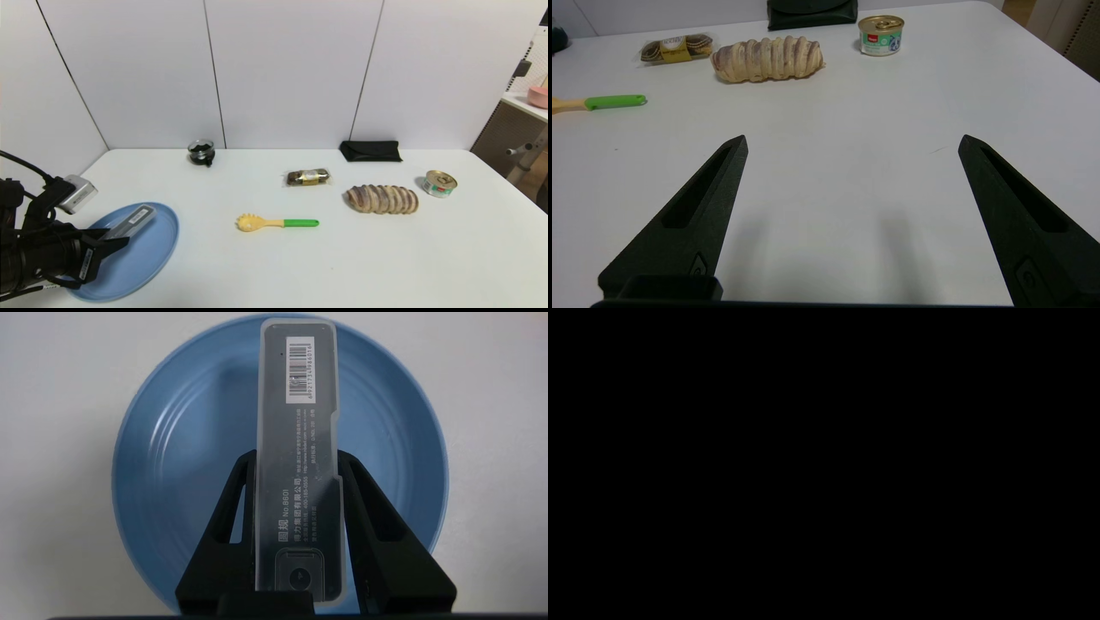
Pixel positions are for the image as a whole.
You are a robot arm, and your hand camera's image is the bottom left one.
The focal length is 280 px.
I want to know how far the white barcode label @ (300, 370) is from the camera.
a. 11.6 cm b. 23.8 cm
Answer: a
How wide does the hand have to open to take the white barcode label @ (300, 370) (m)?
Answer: 0.012 m
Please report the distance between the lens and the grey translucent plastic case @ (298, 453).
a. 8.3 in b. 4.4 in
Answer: b
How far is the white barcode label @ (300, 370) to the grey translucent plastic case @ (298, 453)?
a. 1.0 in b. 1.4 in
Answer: b
